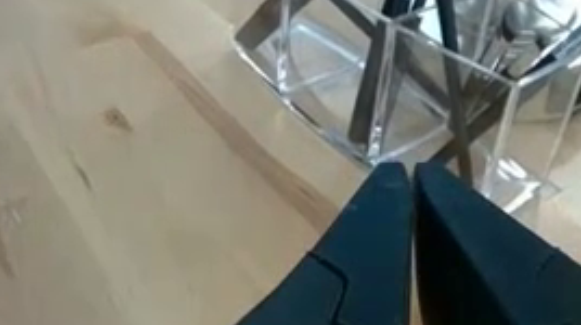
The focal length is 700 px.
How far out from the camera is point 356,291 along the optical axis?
0.068 meters

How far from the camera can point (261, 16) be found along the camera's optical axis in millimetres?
381

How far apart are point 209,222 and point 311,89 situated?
0.098m

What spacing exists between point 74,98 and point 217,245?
0.122 meters

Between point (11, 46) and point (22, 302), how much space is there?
0.176 m

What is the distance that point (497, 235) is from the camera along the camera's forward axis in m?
0.079

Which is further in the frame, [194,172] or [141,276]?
[194,172]

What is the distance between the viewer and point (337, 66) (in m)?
0.336

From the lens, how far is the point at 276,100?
36.7 centimetres

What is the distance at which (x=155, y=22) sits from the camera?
41.8cm

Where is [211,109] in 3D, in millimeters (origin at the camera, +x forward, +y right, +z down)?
(360, -39, -28)

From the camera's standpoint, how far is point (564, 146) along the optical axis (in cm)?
34.9

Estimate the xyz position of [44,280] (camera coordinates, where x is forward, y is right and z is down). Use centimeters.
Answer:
(27.8, -9.0, 4.3)

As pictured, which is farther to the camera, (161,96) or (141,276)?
(161,96)

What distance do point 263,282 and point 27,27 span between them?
226 mm

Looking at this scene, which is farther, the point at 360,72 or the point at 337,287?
the point at 360,72

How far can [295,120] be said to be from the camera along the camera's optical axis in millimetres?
357
